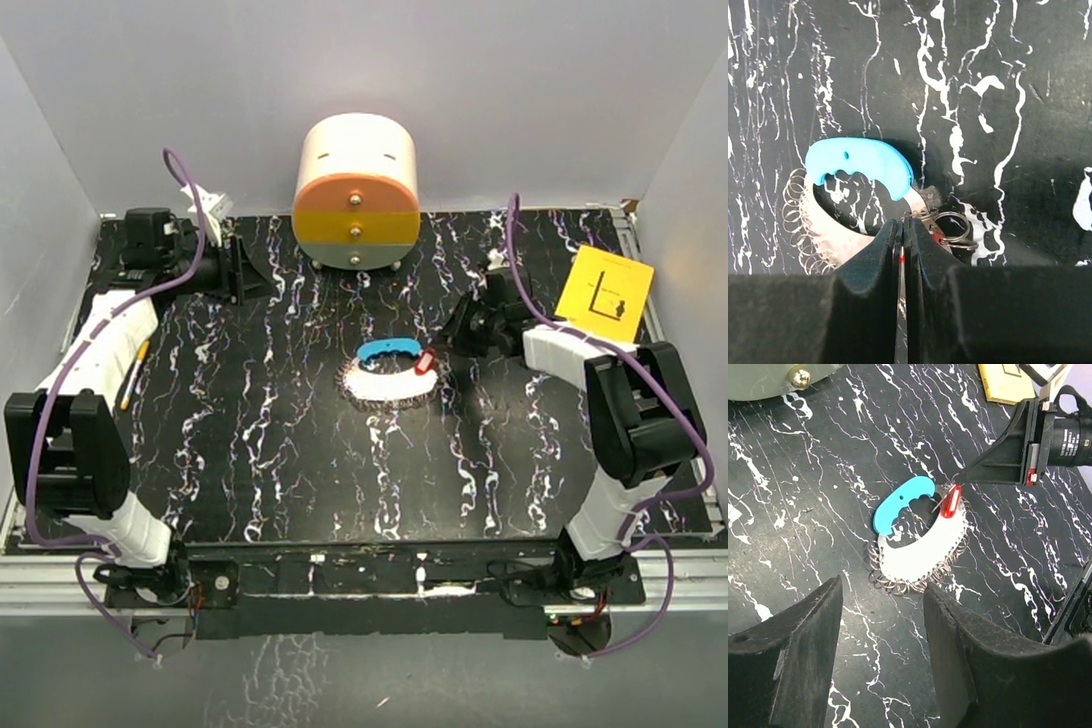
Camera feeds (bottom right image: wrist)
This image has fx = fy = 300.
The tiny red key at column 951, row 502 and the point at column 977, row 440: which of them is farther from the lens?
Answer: The point at column 977, row 440
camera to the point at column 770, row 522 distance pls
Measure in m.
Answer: 0.307 metres
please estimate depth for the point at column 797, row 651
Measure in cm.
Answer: 7.5 centimetres
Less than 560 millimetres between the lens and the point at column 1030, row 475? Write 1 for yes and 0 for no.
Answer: 1
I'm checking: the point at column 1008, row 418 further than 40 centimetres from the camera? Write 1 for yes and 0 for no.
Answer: 1
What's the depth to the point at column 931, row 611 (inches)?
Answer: 4.9 inches
